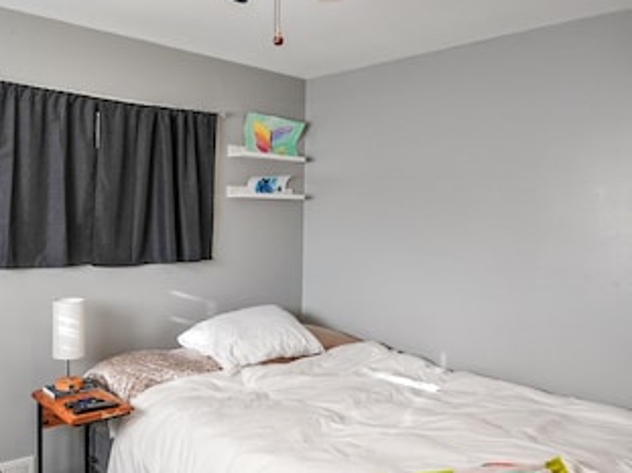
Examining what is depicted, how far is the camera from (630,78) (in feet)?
9.53

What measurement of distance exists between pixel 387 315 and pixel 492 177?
1.03m

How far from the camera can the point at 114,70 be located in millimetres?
2974

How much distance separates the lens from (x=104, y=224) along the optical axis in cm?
292

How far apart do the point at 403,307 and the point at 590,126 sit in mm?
1372

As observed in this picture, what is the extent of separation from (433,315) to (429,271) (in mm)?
257

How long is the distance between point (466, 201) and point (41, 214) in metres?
2.29

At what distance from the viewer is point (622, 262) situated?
2.93 meters

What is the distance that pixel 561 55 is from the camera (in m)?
3.09

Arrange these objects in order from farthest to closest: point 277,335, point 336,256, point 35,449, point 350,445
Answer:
1. point 336,256
2. point 277,335
3. point 35,449
4. point 350,445

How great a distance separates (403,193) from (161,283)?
61.1 inches

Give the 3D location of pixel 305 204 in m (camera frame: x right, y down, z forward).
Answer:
(-0.10, -0.23, 4.12)

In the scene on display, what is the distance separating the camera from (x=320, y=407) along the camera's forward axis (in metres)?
2.55

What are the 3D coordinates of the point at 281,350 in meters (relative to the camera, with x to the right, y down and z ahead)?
(-0.21, 0.62, 3.16)

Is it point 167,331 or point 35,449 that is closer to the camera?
point 35,449

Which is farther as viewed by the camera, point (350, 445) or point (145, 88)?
point (145, 88)

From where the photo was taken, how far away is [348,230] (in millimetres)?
3898

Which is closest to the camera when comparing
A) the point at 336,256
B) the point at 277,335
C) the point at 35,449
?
the point at 35,449

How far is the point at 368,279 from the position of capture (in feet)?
12.4

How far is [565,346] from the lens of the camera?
3.08m

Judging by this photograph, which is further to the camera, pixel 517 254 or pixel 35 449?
pixel 517 254

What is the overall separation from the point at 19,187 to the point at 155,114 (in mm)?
889

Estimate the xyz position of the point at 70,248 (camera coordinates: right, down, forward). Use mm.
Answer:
(-1267, 64, 2790)
